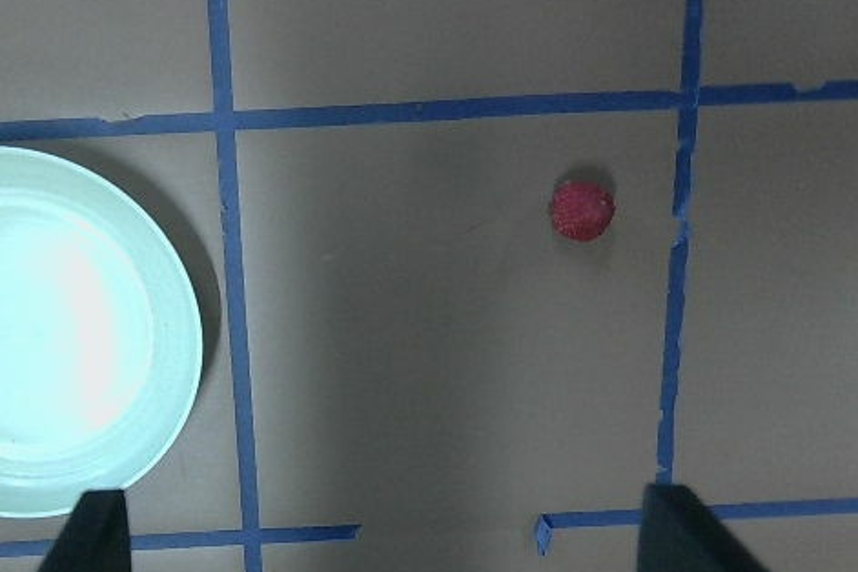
Am I to the right of the plate near (8, 321), meaning I should slide left? True or false?
Answer: True
The plate near (8, 321): how far in front of the fingers, along the direction the hand points?
Answer: 295mm
